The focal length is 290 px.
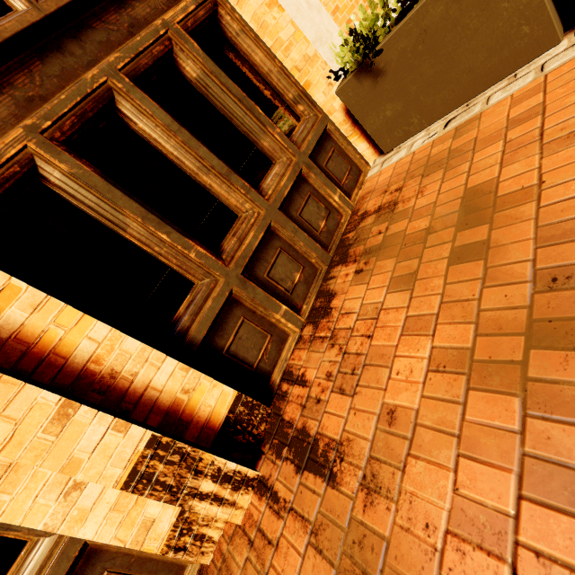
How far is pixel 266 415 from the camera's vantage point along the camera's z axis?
2.13 meters

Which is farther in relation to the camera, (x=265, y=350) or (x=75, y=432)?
(x=265, y=350)

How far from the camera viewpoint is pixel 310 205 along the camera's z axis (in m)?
2.92

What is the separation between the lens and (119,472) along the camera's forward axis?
147cm

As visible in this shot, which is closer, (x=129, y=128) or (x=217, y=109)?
(x=129, y=128)

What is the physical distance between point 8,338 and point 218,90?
2.38 metres

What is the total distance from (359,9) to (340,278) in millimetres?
2242

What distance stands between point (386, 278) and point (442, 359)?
759mm

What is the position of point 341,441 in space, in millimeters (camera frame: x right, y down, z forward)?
(292, 829, 1547)

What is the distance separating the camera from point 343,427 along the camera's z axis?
1.60m

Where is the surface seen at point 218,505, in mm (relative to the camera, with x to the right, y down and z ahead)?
(-409, 1295, 1709)

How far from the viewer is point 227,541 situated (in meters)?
1.77

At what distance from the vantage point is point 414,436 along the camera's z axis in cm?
128

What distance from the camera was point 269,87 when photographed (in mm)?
2975

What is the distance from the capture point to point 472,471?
1050 millimetres

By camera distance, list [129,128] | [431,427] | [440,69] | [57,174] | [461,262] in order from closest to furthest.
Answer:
[431,427] → [461,262] → [57,174] → [129,128] → [440,69]

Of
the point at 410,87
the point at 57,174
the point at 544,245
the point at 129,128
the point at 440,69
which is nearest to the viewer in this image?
the point at 544,245

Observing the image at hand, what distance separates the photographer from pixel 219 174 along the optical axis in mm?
2365

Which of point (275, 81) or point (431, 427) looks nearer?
point (431, 427)

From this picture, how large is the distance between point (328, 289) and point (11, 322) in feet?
6.81

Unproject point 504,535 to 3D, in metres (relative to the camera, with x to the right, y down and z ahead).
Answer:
(0.68, 0.78, 0.91)

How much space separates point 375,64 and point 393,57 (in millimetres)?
160

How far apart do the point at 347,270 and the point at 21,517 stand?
243cm
